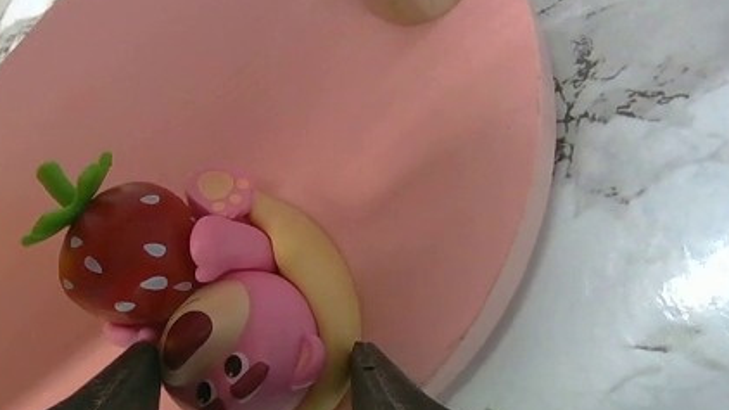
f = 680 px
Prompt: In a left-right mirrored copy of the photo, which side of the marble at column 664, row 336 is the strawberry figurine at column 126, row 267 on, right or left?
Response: right

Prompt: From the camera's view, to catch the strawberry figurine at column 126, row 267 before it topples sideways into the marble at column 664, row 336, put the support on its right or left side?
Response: right

